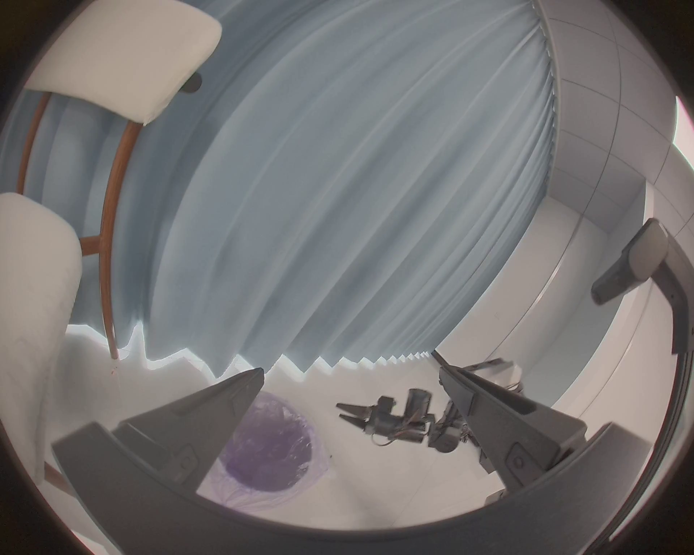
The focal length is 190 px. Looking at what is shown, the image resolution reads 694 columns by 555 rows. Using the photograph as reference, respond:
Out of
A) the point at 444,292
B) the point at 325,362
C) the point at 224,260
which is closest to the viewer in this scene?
the point at 224,260

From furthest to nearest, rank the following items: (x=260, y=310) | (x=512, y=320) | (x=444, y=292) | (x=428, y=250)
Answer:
(x=512, y=320) → (x=444, y=292) → (x=428, y=250) → (x=260, y=310)

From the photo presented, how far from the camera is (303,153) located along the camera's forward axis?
337 millimetres

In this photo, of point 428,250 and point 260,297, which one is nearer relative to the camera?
point 260,297

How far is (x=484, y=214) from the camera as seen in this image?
872 mm

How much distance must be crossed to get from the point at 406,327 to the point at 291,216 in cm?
106.8

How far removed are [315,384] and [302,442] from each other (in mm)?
496

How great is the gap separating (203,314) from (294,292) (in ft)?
0.926

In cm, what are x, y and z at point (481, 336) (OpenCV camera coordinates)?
(174.9, 75.4, 205.7)

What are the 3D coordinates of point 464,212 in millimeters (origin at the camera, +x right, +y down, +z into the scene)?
(525, -296, 725)

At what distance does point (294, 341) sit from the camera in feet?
2.496

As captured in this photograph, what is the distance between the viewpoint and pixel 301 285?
1.749 feet

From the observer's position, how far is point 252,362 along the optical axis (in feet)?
2.034

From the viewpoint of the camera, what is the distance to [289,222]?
368mm

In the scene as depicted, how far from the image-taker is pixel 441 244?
766 millimetres

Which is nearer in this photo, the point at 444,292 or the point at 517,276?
the point at 444,292

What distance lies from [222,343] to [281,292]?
0.761ft

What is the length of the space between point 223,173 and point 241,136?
7.3 centimetres

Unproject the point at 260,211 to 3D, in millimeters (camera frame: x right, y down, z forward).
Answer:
(-188, -145, 372)

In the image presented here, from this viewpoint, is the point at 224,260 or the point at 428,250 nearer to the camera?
the point at 224,260

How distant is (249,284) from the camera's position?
0.407 metres

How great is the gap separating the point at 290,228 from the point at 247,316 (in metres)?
0.245

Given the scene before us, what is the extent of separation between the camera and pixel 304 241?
507mm
